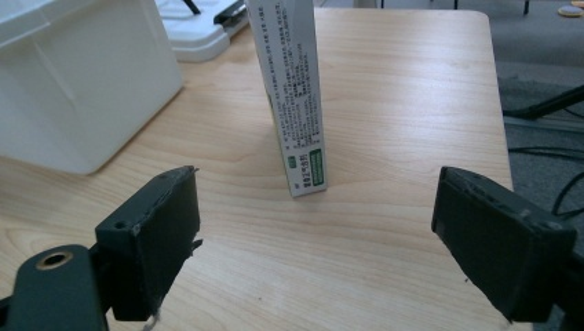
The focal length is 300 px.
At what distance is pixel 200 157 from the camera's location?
0.869 ft

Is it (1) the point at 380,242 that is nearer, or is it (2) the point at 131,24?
(1) the point at 380,242

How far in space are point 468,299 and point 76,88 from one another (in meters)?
0.298

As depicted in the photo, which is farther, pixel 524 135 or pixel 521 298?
pixel 524 135

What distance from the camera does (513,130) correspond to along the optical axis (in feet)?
3.590

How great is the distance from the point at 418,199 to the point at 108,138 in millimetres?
262

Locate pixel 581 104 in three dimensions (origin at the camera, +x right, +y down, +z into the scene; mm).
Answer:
(1114, -234, 1143)

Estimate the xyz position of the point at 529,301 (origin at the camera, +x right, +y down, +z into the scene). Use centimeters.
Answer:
(5.1, 2.9, 6.4)

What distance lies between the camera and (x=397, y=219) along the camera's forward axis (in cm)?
20.1

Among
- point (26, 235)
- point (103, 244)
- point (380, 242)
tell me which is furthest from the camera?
point (26, 235)

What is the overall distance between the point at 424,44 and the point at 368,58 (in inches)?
2.95

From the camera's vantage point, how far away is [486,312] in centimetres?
15.6

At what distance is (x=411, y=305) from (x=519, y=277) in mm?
115

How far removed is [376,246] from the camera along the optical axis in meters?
0.189

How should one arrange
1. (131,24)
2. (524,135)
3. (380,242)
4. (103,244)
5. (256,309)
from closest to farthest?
(103,244), (256,309), (380,242), (131,24), (524,135)

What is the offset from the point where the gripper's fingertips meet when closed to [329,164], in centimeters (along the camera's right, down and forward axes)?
(2.2, -0.7, 13.0)

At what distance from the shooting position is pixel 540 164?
3.211 feet

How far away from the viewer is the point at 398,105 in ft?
0.938

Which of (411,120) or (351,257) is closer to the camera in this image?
(351,257)

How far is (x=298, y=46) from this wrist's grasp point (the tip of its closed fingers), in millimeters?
71

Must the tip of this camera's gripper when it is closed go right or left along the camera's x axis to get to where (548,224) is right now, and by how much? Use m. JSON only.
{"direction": "right", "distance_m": 0.043}

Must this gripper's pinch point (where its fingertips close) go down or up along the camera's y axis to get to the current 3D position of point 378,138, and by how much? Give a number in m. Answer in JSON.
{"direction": "up", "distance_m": 0.029}

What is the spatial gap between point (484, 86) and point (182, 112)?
307mm

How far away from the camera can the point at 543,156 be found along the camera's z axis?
3.282 ft

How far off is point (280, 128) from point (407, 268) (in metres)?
0.112

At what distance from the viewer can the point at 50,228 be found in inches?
9.01

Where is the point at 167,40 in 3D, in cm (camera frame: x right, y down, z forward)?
(-12.7, -12.7, 30.5)
